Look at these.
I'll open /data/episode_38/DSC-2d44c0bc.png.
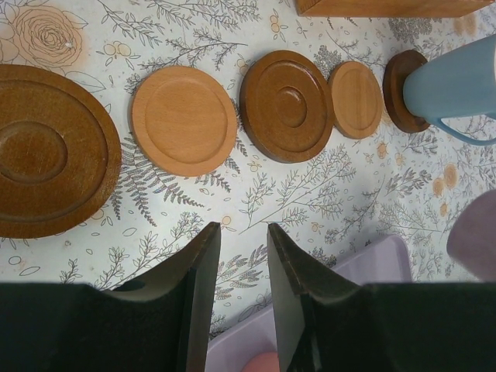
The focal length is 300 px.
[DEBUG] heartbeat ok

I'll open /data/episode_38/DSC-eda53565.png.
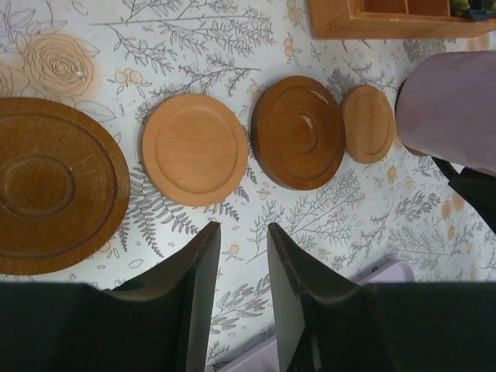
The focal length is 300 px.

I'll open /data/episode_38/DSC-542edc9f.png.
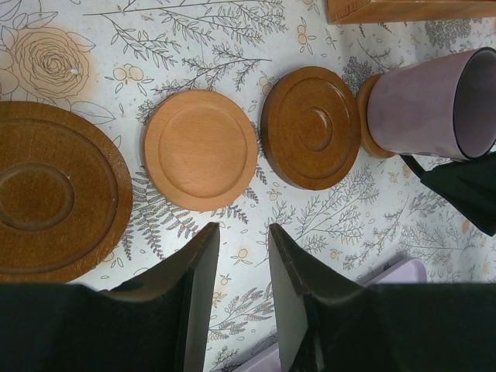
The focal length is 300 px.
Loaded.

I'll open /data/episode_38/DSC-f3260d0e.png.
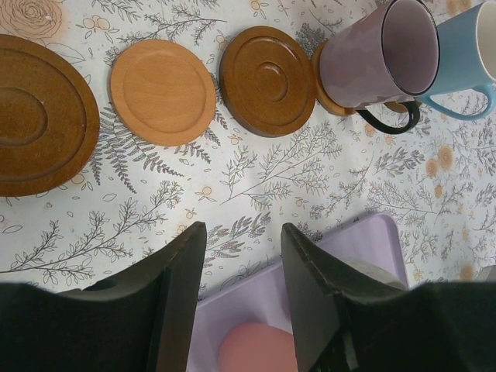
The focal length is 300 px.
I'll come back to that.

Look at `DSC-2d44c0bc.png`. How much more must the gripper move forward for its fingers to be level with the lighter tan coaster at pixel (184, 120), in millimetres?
About 119 millimetres, forward only.
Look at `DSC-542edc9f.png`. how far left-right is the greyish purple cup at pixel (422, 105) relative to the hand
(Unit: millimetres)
Roughly 147 millimetres to the right.
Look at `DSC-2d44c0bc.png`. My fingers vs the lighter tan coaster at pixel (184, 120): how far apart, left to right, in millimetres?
Roughly 50 millimetres to the left.
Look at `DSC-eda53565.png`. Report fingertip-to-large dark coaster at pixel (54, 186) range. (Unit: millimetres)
I estimate 131 millimetres.
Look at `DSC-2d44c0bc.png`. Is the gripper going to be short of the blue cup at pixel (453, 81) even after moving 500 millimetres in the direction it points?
no
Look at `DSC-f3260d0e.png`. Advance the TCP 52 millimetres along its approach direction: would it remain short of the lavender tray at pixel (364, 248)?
yes
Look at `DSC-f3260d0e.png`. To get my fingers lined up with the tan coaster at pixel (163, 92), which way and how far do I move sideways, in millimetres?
Should be 69 millimetres to the left.
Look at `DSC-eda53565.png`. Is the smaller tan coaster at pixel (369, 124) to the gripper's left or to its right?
Going by the photo, right.
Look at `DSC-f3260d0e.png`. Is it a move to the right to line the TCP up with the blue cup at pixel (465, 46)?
yes
